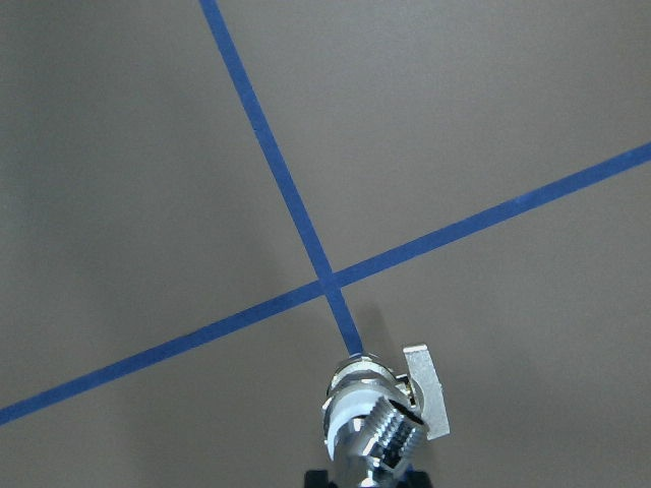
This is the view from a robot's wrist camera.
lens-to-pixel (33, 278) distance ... 12.3 inches
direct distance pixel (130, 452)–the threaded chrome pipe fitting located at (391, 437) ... 9.0 inches
